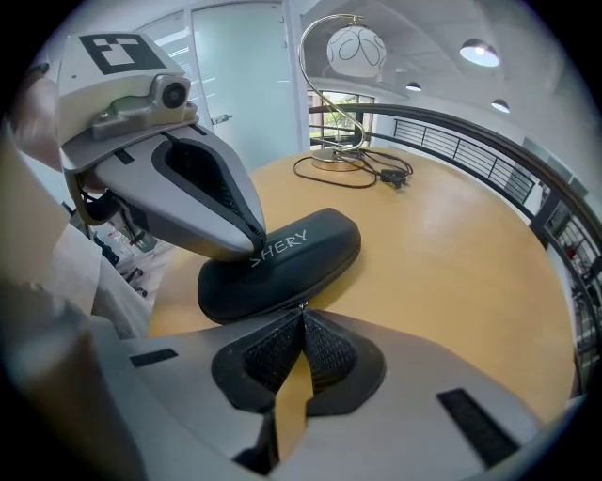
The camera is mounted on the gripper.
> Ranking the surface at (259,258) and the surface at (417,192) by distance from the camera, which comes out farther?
The surface at (417,192).
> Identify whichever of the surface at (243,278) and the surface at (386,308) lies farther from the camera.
The surface at (386,308).
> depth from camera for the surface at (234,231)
0.071 meters.
